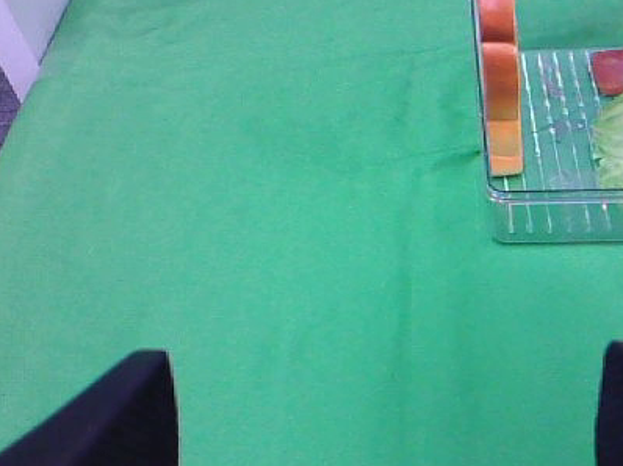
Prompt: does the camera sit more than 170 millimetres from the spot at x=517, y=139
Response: yes

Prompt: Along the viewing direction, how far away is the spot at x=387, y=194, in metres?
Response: approximately 0.466 metres

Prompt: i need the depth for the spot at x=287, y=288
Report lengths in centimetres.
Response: approximately 43.3 centimetres

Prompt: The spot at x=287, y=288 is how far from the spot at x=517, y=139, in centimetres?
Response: approximately 15.6 centimetres

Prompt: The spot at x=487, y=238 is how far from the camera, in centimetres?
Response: approximately 43.6 centimetres

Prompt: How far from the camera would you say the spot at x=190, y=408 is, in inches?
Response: approximately 15.6 inches

